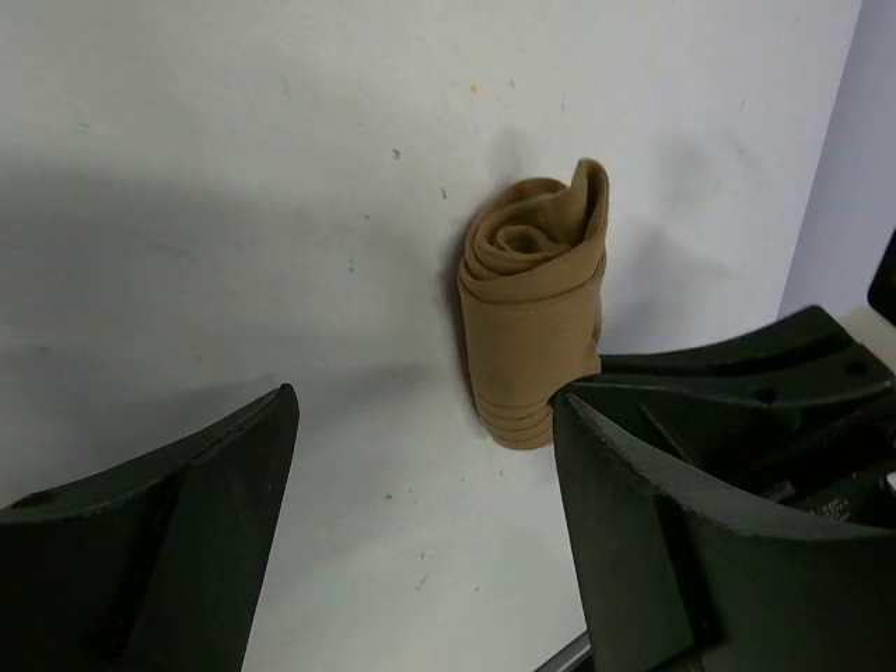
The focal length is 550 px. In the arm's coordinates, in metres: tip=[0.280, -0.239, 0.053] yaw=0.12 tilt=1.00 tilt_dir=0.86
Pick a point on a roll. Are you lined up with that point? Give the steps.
Roll: at (534, 262)
Going straight down, the gripper lands at: (327, 368)
Error right in the image ≈ 0.054 m
Error up in the image ≈ 0.033 m
Image right, in the arm's axes = (cos(yaw), sin(yaw)) = (cos(0.12), sin(0.12)) = (0.993, 0.120)
Image up, in the arm's axes = (-sin(yaw), cos(yaw)) = (-0.120, 0.993)
Move = error right × image right + error up × image up = 0.054 × (0.993, 0.120) + 0.033 × (-0.120, 0.993) = (0.050, 0.039) m
New position = tip + move = (0.280, -0.239) + (0.050, 0.039) = (0.330, -0.200) m
Length of the move = √(0.050² + 0.039²) = 0.063 m
Lined up (within 0.02 m)? 0.063 ≥ 0.02, so no
